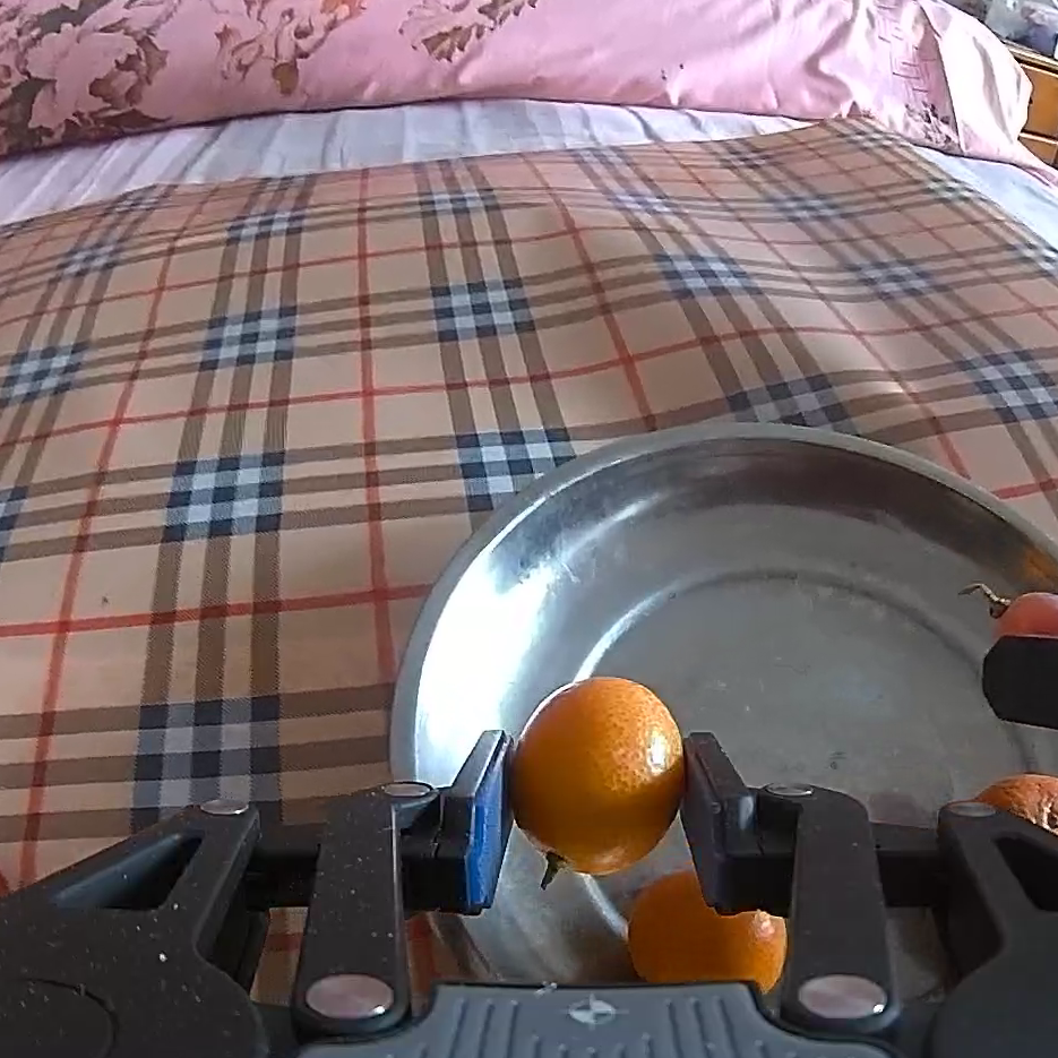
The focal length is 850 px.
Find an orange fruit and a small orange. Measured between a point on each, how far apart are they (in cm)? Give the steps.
Orange fruit: pixel (600, 759), depth ≈ 13.4 cm
Small orange: pixel (681, 938), depth ≈ 15.6 cm
Gap in the image plane ≈ 4.7 cm
Depth gap = 15.6 - 13.4 = 2.2 cm
Total distance = √(gap in the image plane² + depth gap²) = √(4.7² + 2.2²) = 5.2 cm
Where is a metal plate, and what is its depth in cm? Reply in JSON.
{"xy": [770, 575], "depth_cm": 25.2}
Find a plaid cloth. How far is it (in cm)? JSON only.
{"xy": [110, 499], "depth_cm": 24.9}
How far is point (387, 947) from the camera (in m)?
0.067
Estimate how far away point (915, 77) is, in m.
0.786
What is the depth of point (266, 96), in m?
0.577
